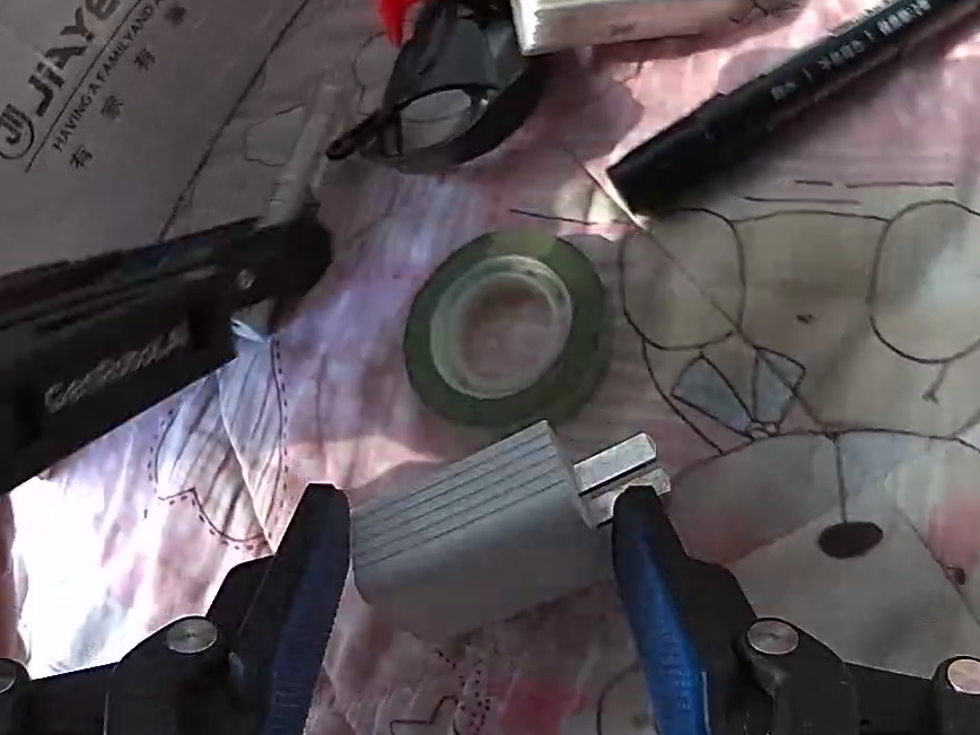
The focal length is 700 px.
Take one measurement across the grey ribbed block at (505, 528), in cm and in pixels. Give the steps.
Real size ≈ 6.0 cm
Edges: (358, 589), (659, 465)
Size in the image = √((659 − 358)² + (589 − 465)²) = 326 px
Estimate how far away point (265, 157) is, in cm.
23.3
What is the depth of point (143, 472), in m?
0.20
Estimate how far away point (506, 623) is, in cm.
13.5
